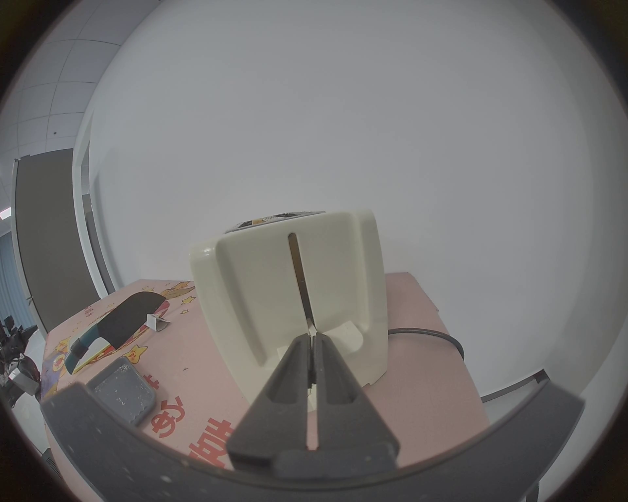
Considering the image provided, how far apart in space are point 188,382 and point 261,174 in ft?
1.268

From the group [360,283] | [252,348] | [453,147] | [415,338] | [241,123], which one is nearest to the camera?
[252,348]

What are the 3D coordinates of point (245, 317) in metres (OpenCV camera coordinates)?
(-0.036, 0.036, 0.083)

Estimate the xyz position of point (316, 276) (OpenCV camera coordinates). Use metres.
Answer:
(0.002, 0.015, 0.096)

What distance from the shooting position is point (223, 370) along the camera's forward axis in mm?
168

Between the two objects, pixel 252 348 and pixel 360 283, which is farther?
pixel 360 283

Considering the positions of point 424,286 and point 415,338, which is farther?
point 424,286

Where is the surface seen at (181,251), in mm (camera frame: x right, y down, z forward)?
(-447, 5, 485)

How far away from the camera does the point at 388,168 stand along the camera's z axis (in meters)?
0.281

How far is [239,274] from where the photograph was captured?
0.266 ft

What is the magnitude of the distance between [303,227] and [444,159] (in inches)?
13.27

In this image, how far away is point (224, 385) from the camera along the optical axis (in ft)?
0.482

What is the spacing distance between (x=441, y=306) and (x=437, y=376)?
28.1 cm

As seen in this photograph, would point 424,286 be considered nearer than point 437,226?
No

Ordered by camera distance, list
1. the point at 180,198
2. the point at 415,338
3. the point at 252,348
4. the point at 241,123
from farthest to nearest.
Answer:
the point at 180,198
the point at 241,123
the point at 415,338
the point at 252,348

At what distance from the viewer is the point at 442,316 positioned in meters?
0.338

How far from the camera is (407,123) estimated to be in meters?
0.244

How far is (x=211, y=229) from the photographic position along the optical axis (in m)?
0.422

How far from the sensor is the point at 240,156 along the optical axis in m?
0.342

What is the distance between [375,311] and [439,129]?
35.2cm

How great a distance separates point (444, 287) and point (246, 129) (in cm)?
57.4

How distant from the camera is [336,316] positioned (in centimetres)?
10.4

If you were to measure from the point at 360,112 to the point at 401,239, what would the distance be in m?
0.260
